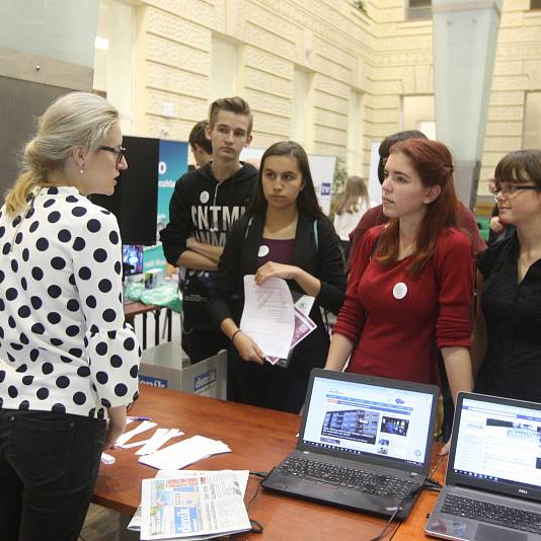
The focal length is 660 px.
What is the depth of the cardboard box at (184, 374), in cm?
256.6
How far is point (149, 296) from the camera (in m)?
4.34
